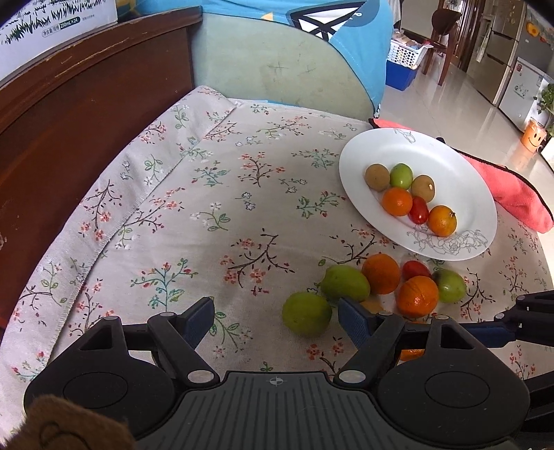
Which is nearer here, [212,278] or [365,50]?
[212,278]

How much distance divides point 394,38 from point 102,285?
6.101 feet

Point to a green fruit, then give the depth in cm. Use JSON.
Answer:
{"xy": [306, 313], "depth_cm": 16.1}

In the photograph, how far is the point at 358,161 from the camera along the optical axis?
0.279 meters

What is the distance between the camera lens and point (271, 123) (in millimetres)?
357

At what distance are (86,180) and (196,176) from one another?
0.124 m

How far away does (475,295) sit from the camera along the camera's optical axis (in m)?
0.191

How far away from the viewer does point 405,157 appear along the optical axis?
0.968 ft

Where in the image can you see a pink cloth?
(512, 193)

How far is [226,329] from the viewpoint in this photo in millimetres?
174

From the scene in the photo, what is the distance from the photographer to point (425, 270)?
0.189 m

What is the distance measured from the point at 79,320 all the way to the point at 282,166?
0.263m

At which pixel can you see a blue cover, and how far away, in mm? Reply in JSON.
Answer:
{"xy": [360, 49], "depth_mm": 292}

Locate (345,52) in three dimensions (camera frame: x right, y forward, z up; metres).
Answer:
(0.101, 0.300, 0.278)

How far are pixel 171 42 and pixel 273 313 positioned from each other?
1.231 ft

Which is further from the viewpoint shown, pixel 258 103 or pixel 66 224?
pixel 258 103

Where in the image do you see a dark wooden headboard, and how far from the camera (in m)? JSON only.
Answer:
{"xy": [86, 97], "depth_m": 0.170}

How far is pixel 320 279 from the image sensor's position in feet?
0.656

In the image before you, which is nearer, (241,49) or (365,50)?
(365,50)

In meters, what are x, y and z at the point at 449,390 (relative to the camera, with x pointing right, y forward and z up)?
(0.042, 0.045, -0.037)

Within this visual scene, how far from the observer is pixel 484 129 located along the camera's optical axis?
1302 millimetres
